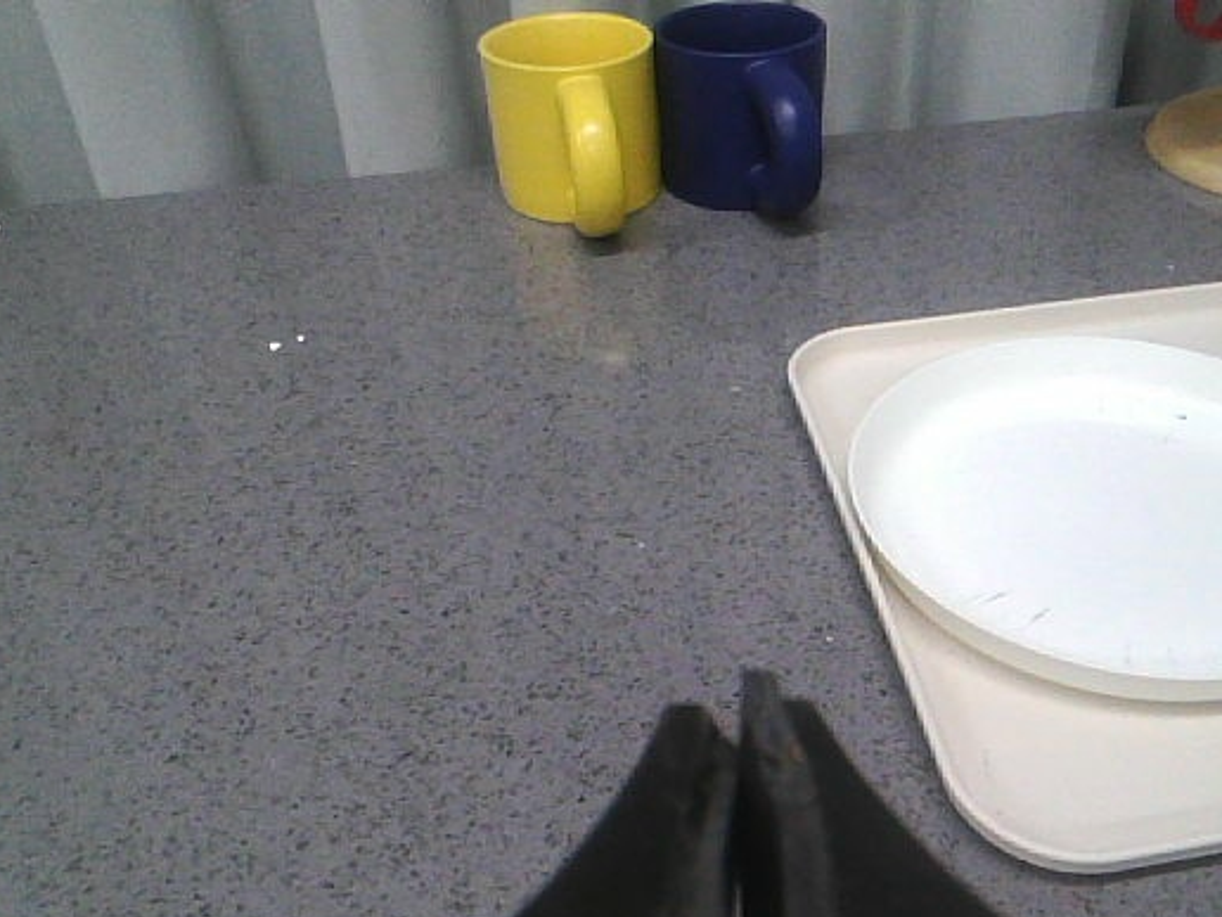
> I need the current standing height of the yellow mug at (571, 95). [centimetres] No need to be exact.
about 8 cm
